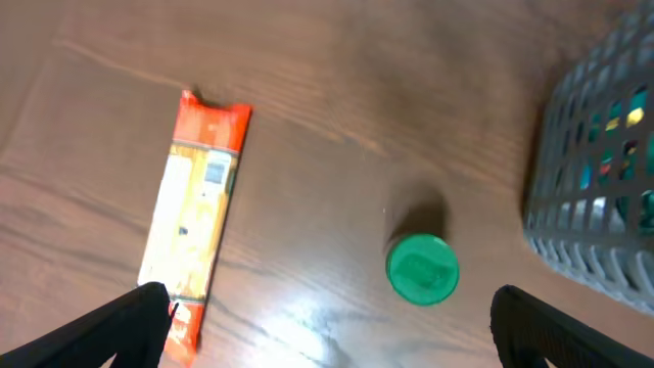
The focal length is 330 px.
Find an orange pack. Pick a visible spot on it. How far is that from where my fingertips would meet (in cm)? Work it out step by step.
Where the fingertips would meet: at (326, 301), depth ≈ 9.5 cm
Orange pack: at (209, 127), depth ≈ 40.8 cm
Ahead = object depth − fingertip depth = 40.8 − 9.5 = 31.3 cm
Right of the fingertips ≈ -14.6 cm
Down from the fingertips ≈ -10.4 cm
Straight-line distance = √(ahead² + right² + down²) = √(31.3² + (-14.6)² + (-10.4)²) = 36.1 cm
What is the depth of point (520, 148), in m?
0.391
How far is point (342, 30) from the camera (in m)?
0.432
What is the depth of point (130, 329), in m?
0.080
